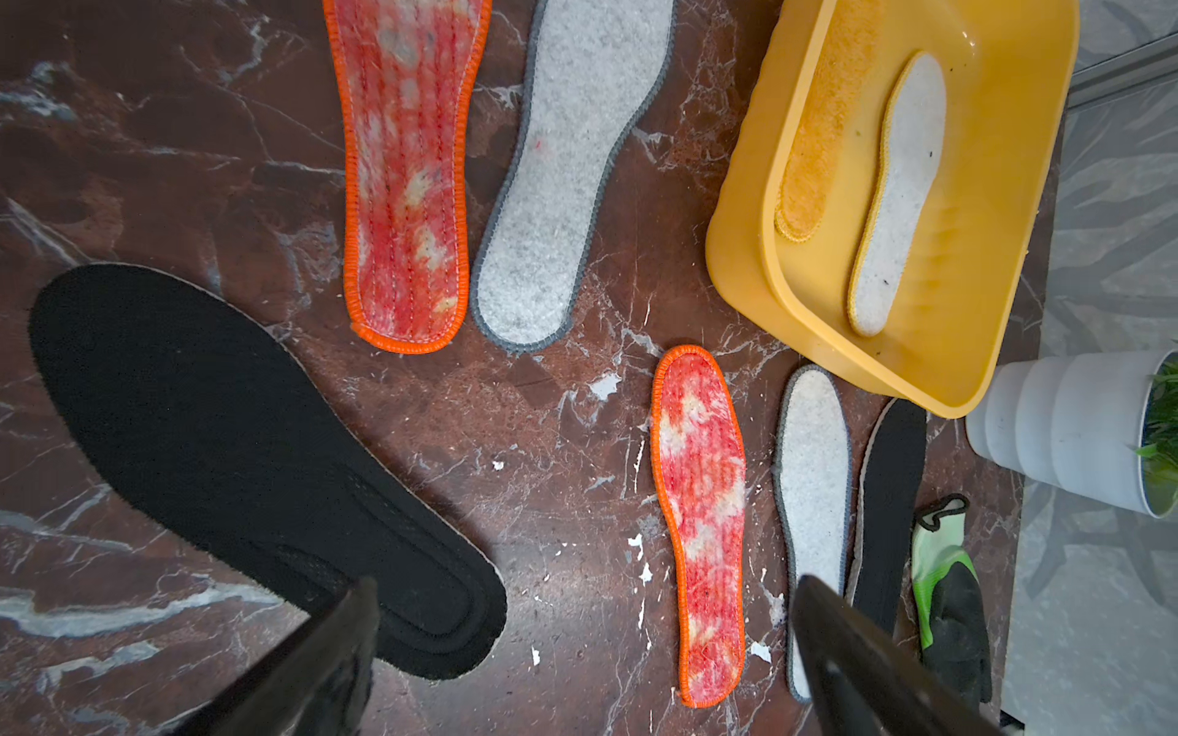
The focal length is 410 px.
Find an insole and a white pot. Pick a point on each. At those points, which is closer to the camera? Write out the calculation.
Insole: pixel (206, 427), depth ≈ 17.5 cm
White pot: pixel (1057, 422), depth ≈ 35.2 cm
Compare the depths: 17.5 < 35.2
Answer: insole
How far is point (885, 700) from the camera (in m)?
0.065
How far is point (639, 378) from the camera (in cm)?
26.7
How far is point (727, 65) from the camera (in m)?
0.282
